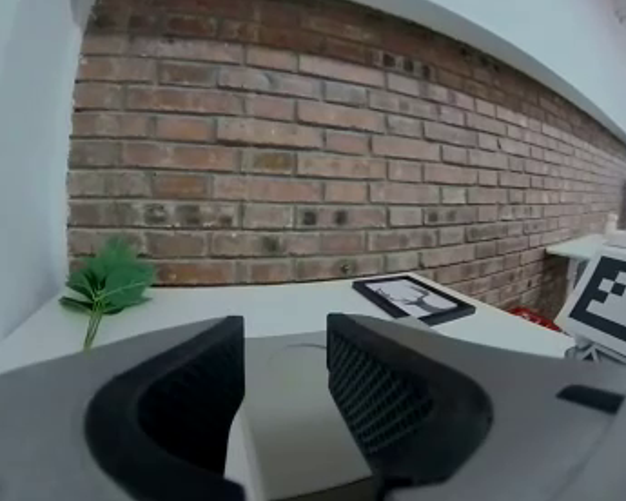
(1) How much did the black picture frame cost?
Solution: I can't tell the frame's price from a photo.
(2) What distance is the rough red brick wall seen at column 338, row 140 from the camera at?
Solution: 58.9cm.
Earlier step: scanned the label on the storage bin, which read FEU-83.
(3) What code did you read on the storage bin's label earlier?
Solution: FEU-83
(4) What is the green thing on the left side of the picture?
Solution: A leafy green sprig
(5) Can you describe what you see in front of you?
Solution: Beyond my dark gripper fingers, a white surface holds a leafy green sprig and a black-framed picture in front of a brick wall, with a black-and-white marker board off to the right.
